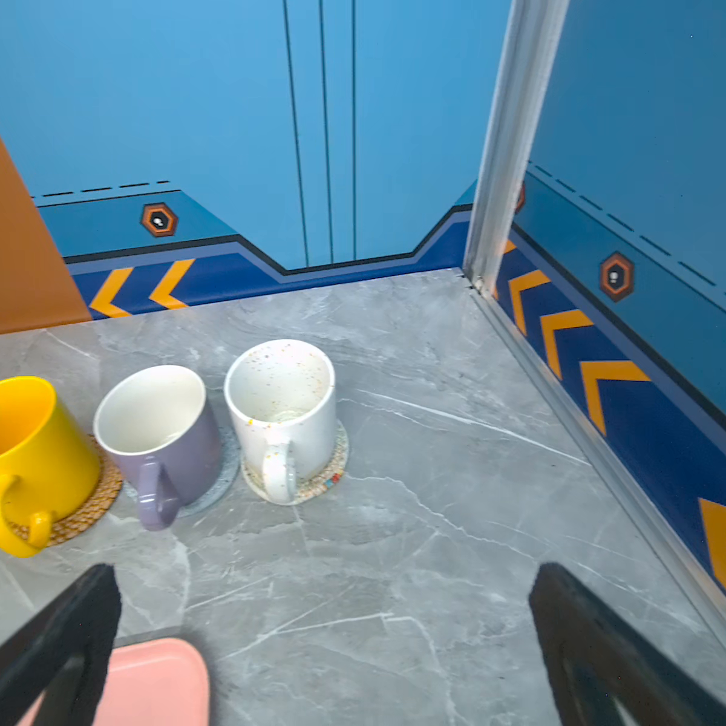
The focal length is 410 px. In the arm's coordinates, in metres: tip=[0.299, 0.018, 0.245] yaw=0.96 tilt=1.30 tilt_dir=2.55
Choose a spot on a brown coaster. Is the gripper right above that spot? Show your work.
Brown coaster: at (76, 523)
Where the gripper would land: below the picture
Gap right in the picture ~ -0.232 m
Gap up in the picture ~ 0.136 m
Picture right, in the arm's axes = (cos(yaw), sin(yaw)) = (cos(0.96), sin(0.96)) = (0.574, 0.819)
Picture up, in the arm's axes = (-sin(yaw), cos(yaw)) = (-0.819, 0.574)
Move = gap right * picture right + gap up * picture up = -0.232 * (0.574, 0.819) + 0.136 * (-0.819, 0.574) = (-0.245, -0.112) m
Goal = tip + move = (0.299, 0.018) + (-0.245, -0.112) = (0.054, -0.094) m
Distance to move = sqrt((-0.245)**2 + (-0.112)**2) = 0.269 m
Lined up (within 0.02 m)? 0.269 >= 0.02, so no
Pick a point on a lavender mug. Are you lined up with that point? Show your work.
Lavender mug: at (157, 427)
Where the gripper would land: below the picture
Gap right in the picture ~ -0.172 m
Gap up in the picture ~ 0.208 m
Picture right, in the arm's axes = (cos(yaw), sin(yaw)) = (cos(0.96), sin(0.96)) = (0.574, 0.819)
Picture up, in the arm's axes = (-sin(yaw), cos(yaw)) = (-0.819, 0.574)
Move = gap right * picture right + gap up * picture up = -0.172 * (0.574, 0.819) + 0.208 * (-0.819, 0.574) = (-0.269, -0.021) m
Goal = tip + move = (0.299, 0.018) + (-0.269, -0.021) = (0.030, -0.003) m
Distance to move = sqrt((-0.269)**2 + (-0.021)**2) = 0.270 m
Lined up (within 0.02 m)? 0.270 >= 0.02, so no
